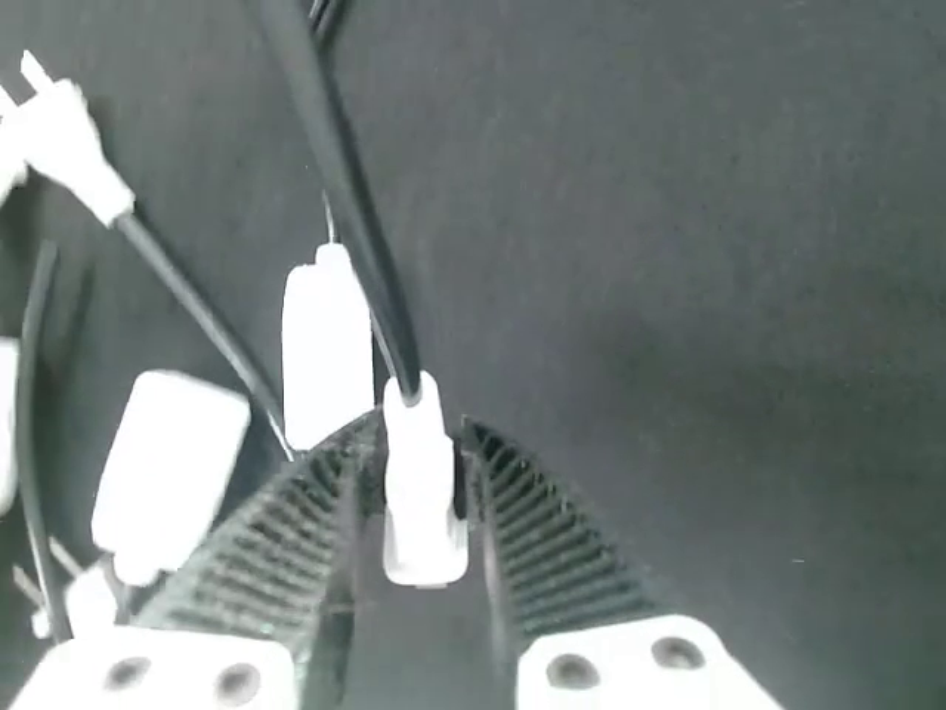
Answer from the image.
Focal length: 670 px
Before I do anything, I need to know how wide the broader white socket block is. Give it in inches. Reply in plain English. 1.3 in
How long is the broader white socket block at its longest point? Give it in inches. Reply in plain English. 2.4 in end to end.
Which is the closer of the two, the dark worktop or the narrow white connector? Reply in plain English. The closer one is the narrow white connector.
